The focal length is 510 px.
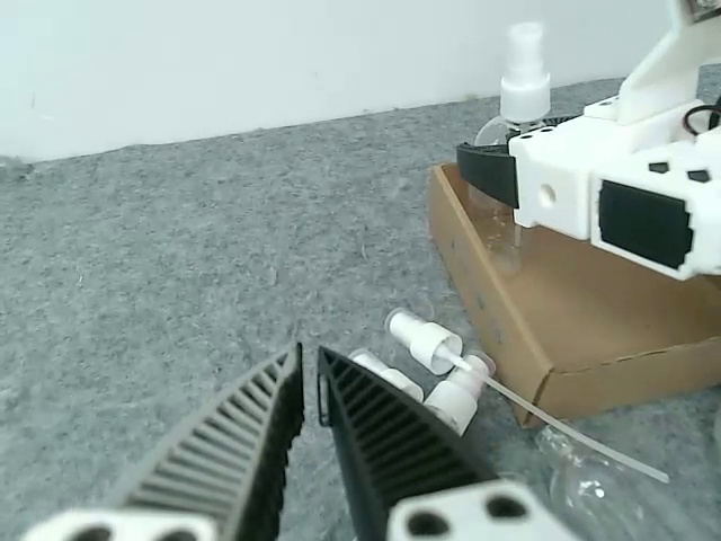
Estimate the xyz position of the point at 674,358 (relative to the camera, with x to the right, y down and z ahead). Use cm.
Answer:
(13.5, 3.6, 21.9)

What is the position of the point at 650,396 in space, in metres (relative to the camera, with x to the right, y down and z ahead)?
(0.138, 0.058, 0.242)

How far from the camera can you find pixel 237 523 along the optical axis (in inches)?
2.92

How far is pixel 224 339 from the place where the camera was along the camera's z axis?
11.48 inches

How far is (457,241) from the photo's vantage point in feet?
0.94

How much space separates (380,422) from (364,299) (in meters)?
0.20

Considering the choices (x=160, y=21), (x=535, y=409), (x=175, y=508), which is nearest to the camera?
(x=175, y=508)

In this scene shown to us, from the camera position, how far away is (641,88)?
0.660 feet

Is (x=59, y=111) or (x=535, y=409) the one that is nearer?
(x=535, y=409)

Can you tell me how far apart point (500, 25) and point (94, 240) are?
14.18 inches

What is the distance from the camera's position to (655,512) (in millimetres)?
216

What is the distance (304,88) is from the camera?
17.42 inches

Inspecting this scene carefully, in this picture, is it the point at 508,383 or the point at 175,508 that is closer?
the point at 175,508

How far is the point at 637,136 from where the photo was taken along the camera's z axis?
20.3cm

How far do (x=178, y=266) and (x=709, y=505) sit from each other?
310 mm

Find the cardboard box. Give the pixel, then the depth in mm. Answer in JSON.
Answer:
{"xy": [587, 304], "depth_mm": 298}

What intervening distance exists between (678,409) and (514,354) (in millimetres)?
88

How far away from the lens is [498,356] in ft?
0.84
